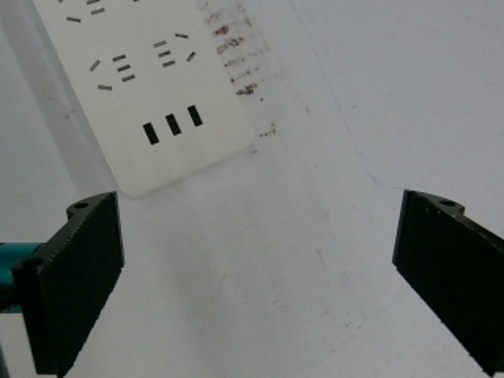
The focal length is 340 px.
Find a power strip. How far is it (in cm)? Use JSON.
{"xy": [156, 101], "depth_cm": 19.6}
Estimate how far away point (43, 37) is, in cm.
21.2
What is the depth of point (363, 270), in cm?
24.7
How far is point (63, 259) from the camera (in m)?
0.070
